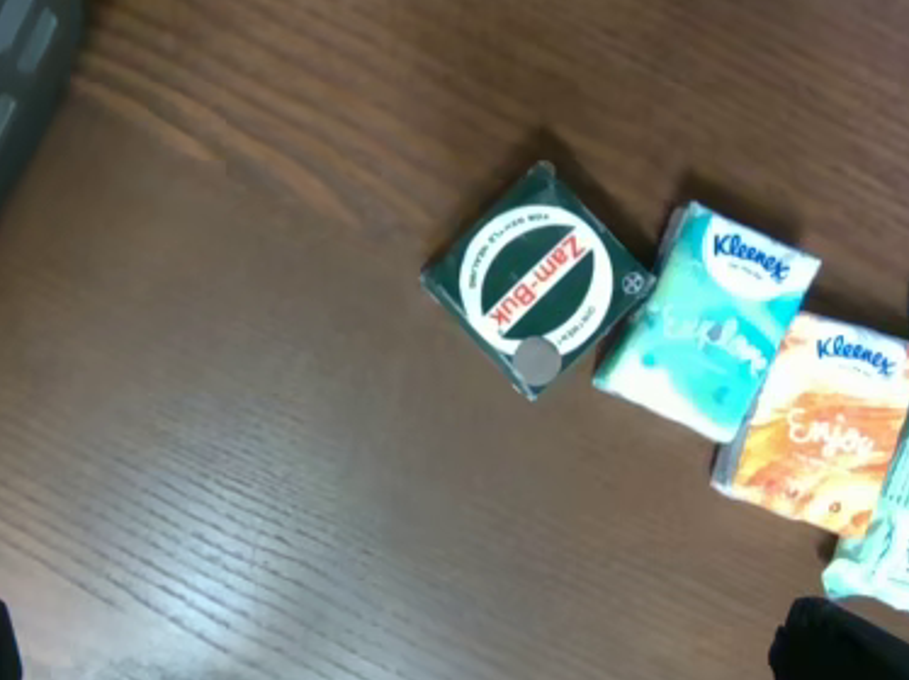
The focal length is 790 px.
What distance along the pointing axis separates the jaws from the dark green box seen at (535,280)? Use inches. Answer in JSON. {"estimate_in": 7.8}
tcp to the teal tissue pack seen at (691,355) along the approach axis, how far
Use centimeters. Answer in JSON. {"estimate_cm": 18.3}
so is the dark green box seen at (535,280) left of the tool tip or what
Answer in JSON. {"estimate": false}
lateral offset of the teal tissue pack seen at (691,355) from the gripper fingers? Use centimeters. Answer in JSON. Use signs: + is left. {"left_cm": -10.9}
